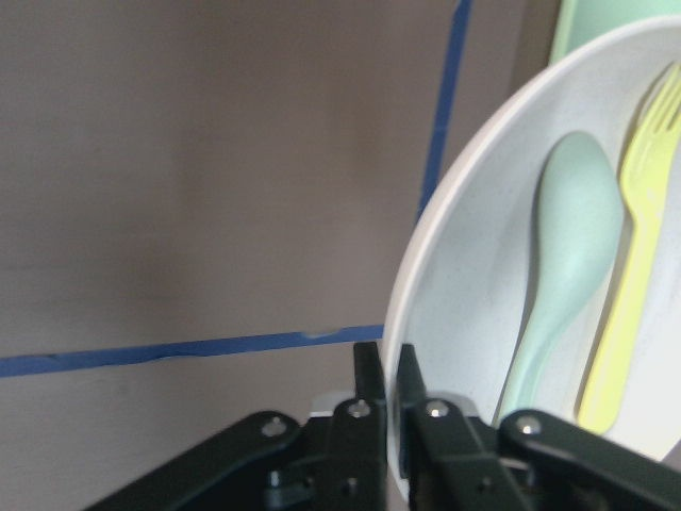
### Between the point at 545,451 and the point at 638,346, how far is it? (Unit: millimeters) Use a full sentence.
distance from the point at 638,346 to the point at 545,451 is roughly 142 mm

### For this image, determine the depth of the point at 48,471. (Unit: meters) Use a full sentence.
In this image, the depth of the point at 48,471 is roughly 0.264 m.

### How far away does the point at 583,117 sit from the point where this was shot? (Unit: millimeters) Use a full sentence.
The distance between the lens and the point at 583,117 is 155 mm.

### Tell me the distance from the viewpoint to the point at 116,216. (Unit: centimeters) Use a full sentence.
Measured from the camera, the point at 116,216 is 23.8 cm away.

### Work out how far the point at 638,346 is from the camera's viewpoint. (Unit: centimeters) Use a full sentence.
The point at 638,346 appears at a camera distance of 21.1 cm.

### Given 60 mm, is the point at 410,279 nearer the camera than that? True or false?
false

